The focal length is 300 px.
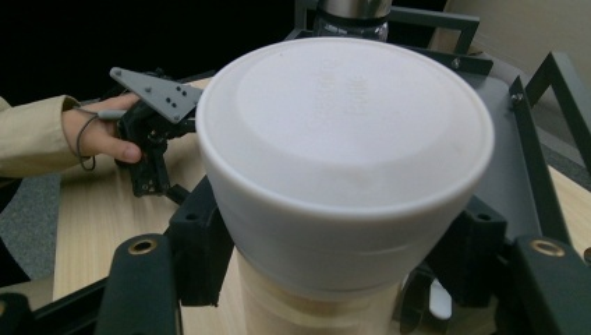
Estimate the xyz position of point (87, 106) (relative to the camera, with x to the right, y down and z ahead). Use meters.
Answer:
(-0.222, -0.065, 0.322)

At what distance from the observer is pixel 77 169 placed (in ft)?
1.29

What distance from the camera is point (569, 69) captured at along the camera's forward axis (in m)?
0.24

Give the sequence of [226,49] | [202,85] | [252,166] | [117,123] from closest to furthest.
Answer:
1. [252,166]
2. [117,123]
3. [202,85]
4. [226,49]

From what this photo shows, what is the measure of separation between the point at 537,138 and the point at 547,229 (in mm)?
85

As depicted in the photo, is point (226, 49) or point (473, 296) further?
point (226, 49)

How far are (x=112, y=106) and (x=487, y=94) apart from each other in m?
0.40

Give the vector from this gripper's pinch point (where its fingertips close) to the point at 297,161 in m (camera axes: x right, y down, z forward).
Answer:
(-0.008, -0.008, -0.058)

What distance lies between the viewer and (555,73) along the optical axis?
0.812ft

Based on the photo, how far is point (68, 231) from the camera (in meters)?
0.33

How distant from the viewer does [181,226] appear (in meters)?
0.07

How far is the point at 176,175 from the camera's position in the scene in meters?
0.39

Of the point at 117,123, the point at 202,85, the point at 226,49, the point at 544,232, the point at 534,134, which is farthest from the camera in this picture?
the point at 226,49

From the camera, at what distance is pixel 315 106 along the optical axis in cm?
6.4

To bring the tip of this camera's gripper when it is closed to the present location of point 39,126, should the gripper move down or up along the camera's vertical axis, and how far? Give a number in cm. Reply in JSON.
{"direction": "up", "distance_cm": 4.7}

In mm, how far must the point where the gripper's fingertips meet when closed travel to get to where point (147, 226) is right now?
288

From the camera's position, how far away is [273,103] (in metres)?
0.06

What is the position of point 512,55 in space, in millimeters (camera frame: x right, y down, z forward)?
(1110, -573, 1536)

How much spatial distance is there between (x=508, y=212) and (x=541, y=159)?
5.5 cm

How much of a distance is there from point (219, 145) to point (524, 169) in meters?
0.27

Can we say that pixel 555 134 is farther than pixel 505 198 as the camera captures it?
Yes

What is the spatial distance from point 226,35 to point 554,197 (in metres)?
1.39

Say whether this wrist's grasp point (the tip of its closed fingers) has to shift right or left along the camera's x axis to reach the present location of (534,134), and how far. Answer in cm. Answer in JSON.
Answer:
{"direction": "right", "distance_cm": 18.9}

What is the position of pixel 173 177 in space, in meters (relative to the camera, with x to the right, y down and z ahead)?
(-0.156, 0.014, 0.389)

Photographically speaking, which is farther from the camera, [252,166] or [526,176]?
[526,176]

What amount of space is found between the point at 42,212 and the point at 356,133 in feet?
4.42

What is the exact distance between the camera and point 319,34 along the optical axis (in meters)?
0.23
